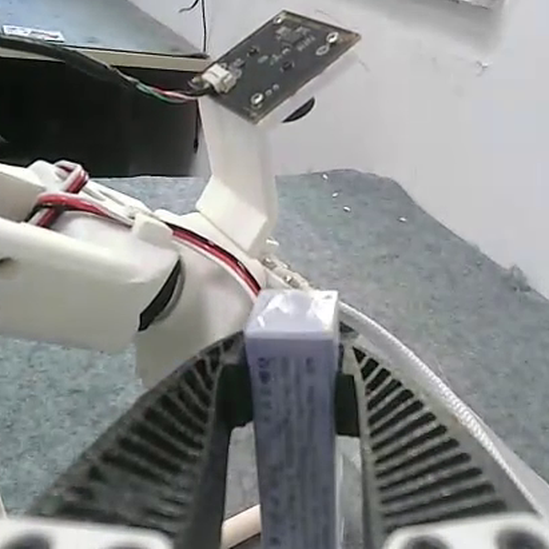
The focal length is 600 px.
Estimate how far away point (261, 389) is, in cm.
11.8
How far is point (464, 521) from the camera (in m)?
0.078
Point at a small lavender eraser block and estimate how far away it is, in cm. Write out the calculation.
Position in the image: (293, 430)
Opposite edges: (252, 420), (334, 419)
Size in the image = sqrt((334 - 252)**2 + (420 - 419)**2) = 82 px
Real size ~ 1.6 cm
Distance from the camera = focal length * real size / size in the image = 600 * 1.6 / 82 = 11.7 cm
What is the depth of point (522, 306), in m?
0.556
